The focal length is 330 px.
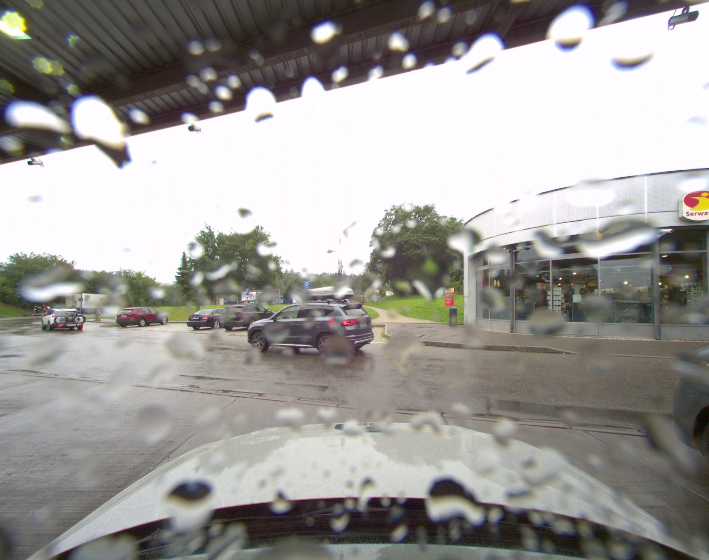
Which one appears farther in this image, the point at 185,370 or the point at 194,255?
the point at 194,255

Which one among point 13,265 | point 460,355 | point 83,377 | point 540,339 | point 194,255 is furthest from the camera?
point 13,265

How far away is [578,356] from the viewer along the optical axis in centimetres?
850

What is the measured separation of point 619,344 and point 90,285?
10056 centimetres

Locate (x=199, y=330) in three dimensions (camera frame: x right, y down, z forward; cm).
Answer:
(-1014, 331, 2136)

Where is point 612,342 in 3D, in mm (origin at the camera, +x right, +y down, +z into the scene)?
(8115, 1949, 10125)

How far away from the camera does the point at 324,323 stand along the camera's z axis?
30.7ft

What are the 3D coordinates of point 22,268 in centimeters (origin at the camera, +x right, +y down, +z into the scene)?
(-5490, -173, 5479)

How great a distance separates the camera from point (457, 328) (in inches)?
610

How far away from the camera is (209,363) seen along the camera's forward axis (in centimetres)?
844

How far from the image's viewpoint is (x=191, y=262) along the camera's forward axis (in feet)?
174

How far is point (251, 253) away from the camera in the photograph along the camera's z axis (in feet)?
178

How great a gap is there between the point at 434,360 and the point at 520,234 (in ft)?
26.1

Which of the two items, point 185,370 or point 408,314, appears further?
point 408,314

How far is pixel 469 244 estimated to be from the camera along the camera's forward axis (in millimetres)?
16686

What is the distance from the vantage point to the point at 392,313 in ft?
90.9

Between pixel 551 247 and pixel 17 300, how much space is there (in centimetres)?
7518

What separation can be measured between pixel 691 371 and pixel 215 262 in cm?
5635

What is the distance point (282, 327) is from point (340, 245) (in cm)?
1426

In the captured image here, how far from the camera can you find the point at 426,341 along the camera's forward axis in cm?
1111

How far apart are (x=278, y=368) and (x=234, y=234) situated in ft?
188

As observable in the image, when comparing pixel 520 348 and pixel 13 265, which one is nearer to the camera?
pixel 520 348

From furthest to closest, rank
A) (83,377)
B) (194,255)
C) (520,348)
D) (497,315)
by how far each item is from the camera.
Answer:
1. (194,255)
2. (497,315)
3. (520,348)
4. (83,377)
